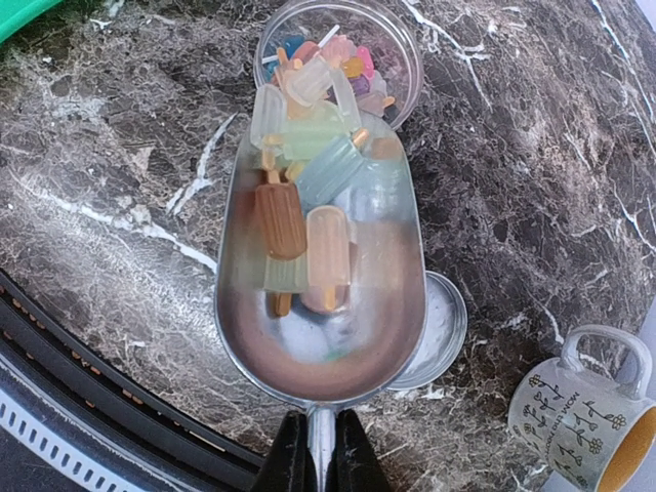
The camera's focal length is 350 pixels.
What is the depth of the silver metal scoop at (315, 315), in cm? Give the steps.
Real size ≈ 5.8 cm
Opposite edges: (215, 303), (422, 329)
Apparent size = √((422 - 215)² + (329 - 303)²) = 209 px
Depth = focal length · real size / apparent size = 350 · 5.8 / 209 = 9.7 cm
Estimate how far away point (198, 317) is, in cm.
20.8
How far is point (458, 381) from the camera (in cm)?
24.8
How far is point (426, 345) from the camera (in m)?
0.24
